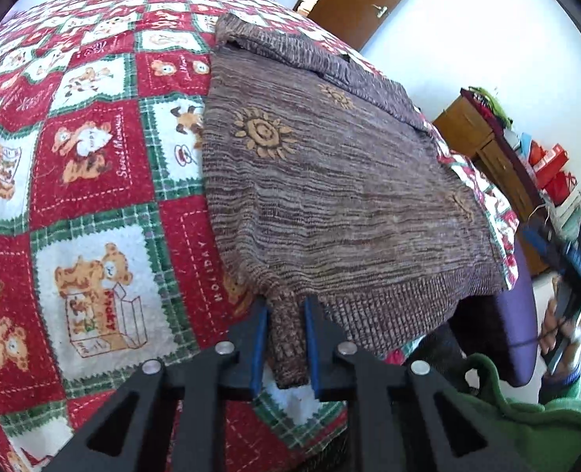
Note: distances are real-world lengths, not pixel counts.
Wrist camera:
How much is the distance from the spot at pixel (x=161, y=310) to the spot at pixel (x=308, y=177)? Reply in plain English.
Around 0.128 metres.

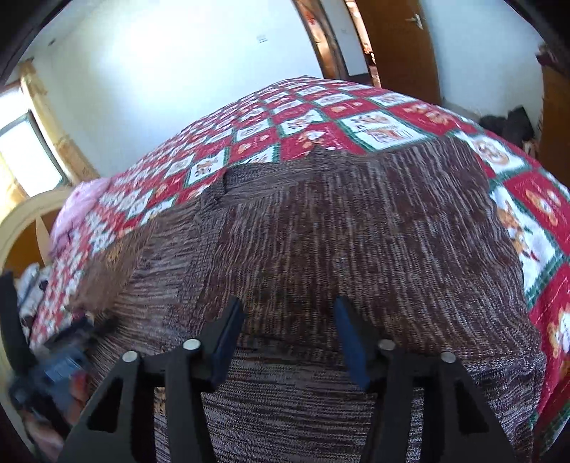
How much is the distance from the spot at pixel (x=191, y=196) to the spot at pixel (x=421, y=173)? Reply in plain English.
Around 0.310 metres.

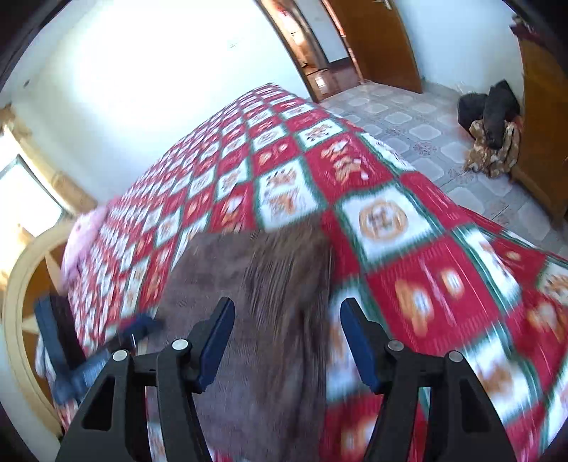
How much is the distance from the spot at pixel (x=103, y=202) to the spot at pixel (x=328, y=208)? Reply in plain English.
Around 2.815 metres.

